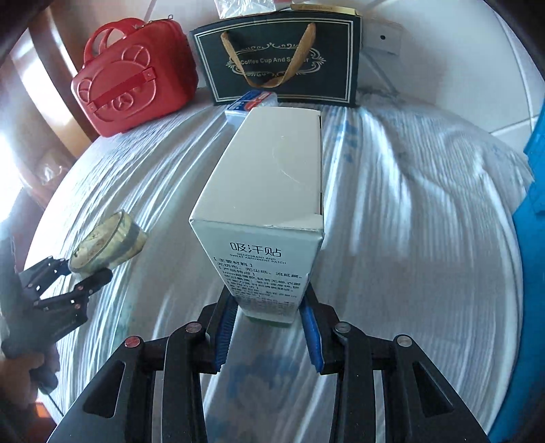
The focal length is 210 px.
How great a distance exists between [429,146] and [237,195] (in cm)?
35.5

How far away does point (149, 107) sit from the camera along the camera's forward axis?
1.120ft

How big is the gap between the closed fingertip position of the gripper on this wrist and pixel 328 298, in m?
0.073

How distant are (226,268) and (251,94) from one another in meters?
0.340

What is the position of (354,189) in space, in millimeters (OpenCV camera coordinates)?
(98, -50, 224)

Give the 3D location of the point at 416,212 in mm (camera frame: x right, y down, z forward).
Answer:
(171, -24, 199)

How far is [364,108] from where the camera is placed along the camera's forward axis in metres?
0.303

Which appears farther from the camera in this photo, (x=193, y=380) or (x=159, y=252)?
(x=159, y=252)

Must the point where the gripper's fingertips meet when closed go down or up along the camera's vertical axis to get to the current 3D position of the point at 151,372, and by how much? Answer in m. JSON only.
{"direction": "down", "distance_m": 0.018}

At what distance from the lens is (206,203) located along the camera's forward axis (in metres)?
0.063

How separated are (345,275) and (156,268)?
0.655ft

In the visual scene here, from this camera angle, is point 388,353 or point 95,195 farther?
point 95,195

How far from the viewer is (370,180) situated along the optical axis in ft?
0.744

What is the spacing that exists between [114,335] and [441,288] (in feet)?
1.204

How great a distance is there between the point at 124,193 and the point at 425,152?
1.593ft

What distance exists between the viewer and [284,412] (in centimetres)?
13.1

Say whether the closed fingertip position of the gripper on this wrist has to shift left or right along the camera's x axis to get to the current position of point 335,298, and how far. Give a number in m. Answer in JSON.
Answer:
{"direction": "right", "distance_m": 0.058}

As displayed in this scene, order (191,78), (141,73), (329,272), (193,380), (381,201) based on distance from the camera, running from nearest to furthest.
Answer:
(193,380) < (329,272) < (381,201) < (141,73) < (191,78)

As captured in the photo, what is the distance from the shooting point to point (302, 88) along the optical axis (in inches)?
11.68

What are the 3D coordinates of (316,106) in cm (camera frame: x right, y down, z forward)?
(8.6, -22.5, 31.7)

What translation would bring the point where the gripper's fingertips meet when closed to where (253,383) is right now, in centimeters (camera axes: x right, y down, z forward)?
(-1.4, 9.3, 1.8)

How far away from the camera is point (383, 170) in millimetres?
232

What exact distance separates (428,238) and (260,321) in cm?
19.8

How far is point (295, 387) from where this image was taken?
142mm

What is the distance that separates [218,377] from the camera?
15.2 centimetres

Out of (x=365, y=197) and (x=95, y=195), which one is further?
(x=95, y=195)

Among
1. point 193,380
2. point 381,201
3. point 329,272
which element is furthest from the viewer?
point 381,201
